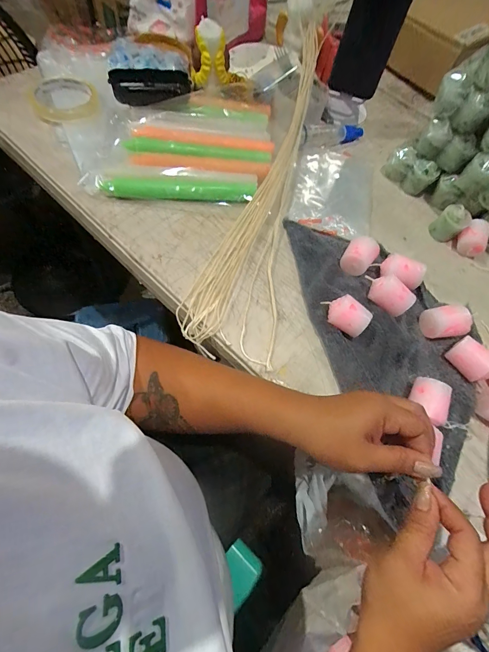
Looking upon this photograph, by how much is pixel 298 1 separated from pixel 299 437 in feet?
2.269

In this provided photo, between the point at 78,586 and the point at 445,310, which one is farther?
the point at 445,310

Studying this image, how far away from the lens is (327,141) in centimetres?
52.5

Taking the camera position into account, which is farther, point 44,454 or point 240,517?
point 240,517

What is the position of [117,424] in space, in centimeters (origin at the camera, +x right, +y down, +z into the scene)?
(-8.5, 6.6, 21.4)

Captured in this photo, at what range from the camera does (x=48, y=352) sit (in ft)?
0.676

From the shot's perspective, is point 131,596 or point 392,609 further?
point 392,609

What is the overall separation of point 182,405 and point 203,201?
281mm

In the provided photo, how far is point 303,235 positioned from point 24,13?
103.78 inches

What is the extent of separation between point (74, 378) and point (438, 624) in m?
0.284

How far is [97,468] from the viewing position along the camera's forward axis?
19.0 cm

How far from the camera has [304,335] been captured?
367mm

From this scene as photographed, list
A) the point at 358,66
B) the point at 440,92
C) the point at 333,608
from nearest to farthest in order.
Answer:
the point at 333,608 → the point at 440,92 → the point at 358,66

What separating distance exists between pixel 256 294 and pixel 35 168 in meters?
0.365

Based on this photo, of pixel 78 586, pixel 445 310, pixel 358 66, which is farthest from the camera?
pixel 358 66

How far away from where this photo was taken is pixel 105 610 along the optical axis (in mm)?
159

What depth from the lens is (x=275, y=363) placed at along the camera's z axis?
34.9 cm

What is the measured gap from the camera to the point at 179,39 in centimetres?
59.5

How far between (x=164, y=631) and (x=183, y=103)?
55.9 centimetres

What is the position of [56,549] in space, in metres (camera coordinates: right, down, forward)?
(-0.091, 0.108, 0.154)

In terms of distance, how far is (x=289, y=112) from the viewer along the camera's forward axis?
1.605 ft

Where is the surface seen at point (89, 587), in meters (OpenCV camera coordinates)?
(-0.076, 0.129, 0.157)

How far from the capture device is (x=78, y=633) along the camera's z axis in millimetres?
147
